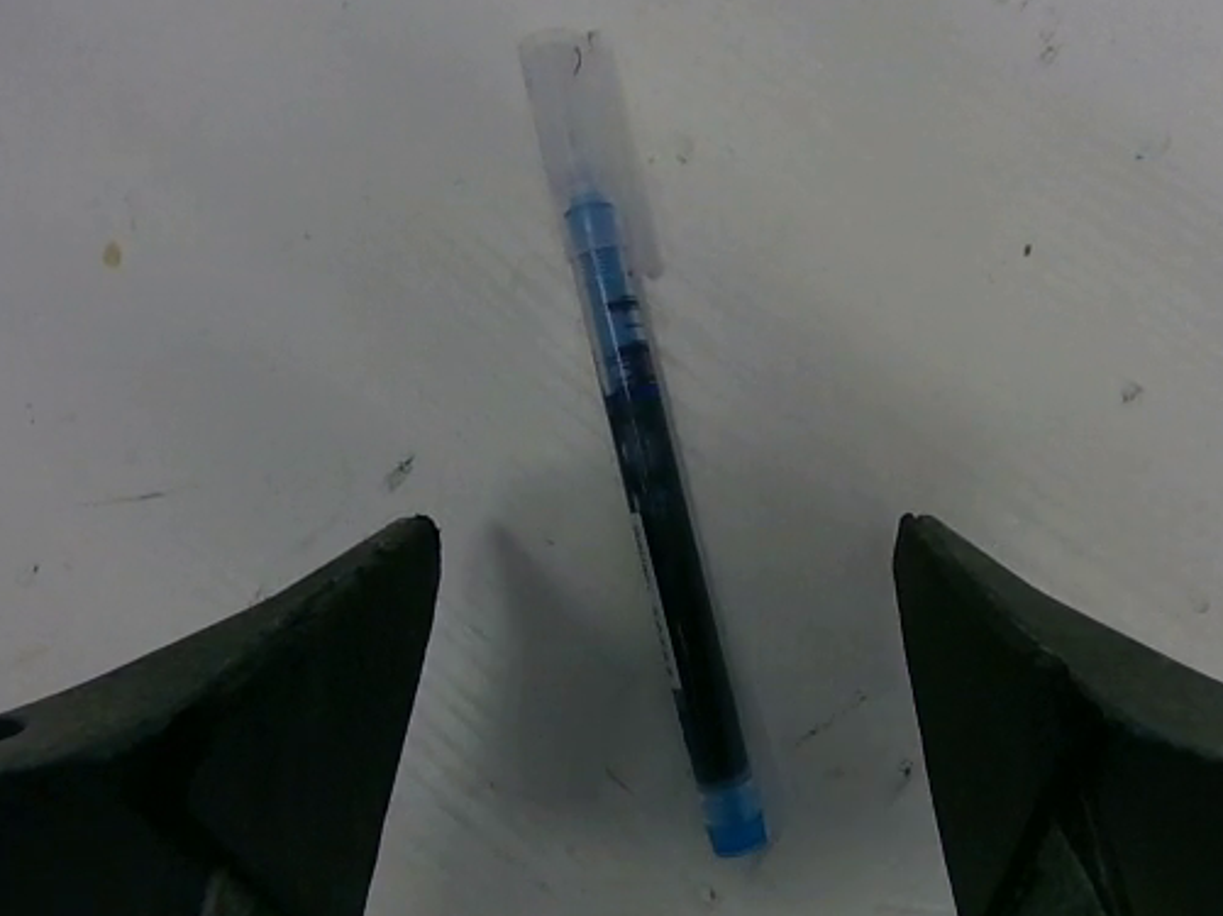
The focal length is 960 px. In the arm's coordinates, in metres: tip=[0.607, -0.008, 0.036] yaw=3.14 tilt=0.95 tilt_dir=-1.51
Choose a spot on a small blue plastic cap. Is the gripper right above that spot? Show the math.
Small blue plastic cap: at (731, 809)
Where the gripper would land: (689, 531)
Gap right in the image ≈ 0.007 m
Gap up in the image ≈ -0.045 m
Image right, in the arm's axes = (cos(yaw), sin(yaw)) = (cos(3.14), sin(3.14)) = (-1.000, 0.002)
Image up, in the arm's axes = (-sin(yaw), cos(yaw)) = (-0.002, -1.000)
Move = gap right × image right + gap up × image up = 0.007 × (-1.000, 0.002) + (-0.045) × (-0.002, -1.000) = (-0.007, 0.045) m
New position = tip + move = (0.607, -0.008) + (-0.007, 0.045) = (0.600, 0.037) m
Length of the move = √((-0.007)² + 0.045²) = 0.046 m
Lined up (within 0.02 m)? 0.046 ≥ 0.02, so no
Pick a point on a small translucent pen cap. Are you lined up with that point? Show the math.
Small translucent pen cap: at (567, 67)
Where the gripper would land: (689, 531)
Gap right in the image ≈ -0.023 m
Gap up in the image ≈ 0.084 m
Image right, in the arm's axes = (cos(yaw), sin(yaw)) = (cos(3.14), sin(3.14)) = (-1.000, 0.002)
Image up, in the arm's axes = (-sin(yaw), cos(yaw)) = (-0.002, -1.000)
Move = gap right × image right + gap up × image up = -0.023 × (-1.000, 0.002) + 0.084 × (-0.002, -1.000) = (0.023, -0.084) m
New position = tip + move = (0.607, -0.008) + (0.023, -0.084) = (0.630, -0.092) m
Length of the move = √(0.023² + (-0.084)²) = 0.087 m
Lined up (within 0.02 m)? 0.087 ≥ 0.02, so no
